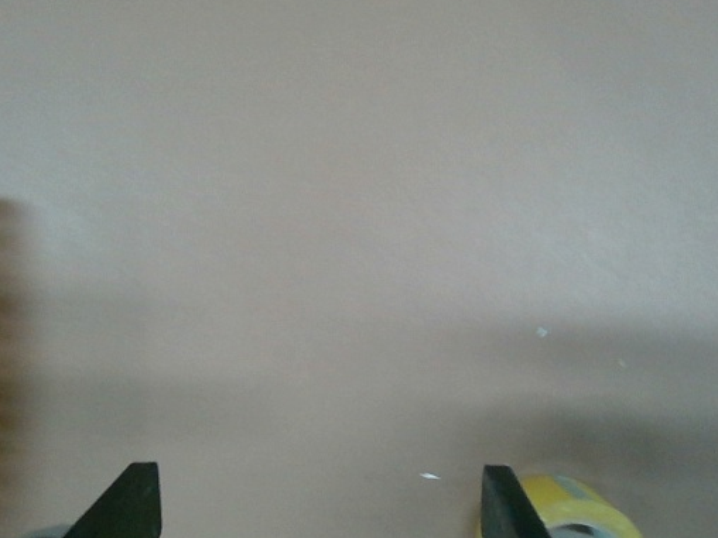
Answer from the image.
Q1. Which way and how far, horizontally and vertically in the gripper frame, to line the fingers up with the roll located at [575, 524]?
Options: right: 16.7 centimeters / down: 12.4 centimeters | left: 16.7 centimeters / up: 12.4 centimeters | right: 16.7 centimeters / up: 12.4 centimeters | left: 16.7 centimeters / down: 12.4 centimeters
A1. right: 16.7 centimeters / down: 12.4 centimeters

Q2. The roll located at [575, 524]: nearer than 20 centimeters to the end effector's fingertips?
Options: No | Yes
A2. No

